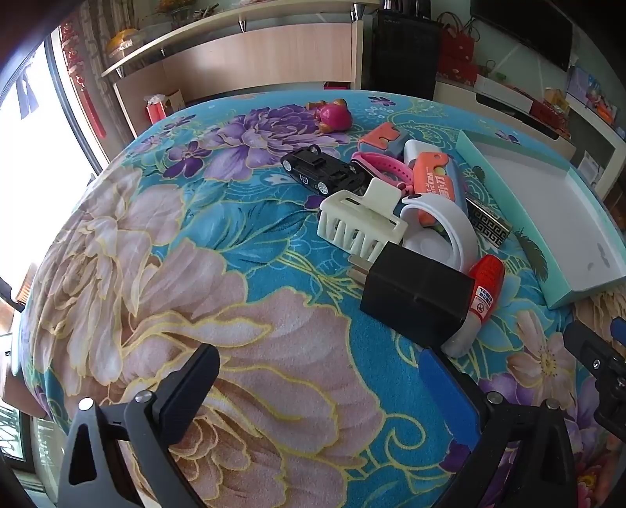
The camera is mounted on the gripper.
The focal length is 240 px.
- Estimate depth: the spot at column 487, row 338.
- 12.2 centimeters.
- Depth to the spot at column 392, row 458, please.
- 9.3 centimeters.
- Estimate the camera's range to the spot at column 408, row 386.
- 11.3 centimeters.
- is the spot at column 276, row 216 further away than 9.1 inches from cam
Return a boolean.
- False
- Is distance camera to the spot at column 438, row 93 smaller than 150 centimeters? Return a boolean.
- True
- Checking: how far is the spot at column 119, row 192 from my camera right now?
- 21.4 centimeters.
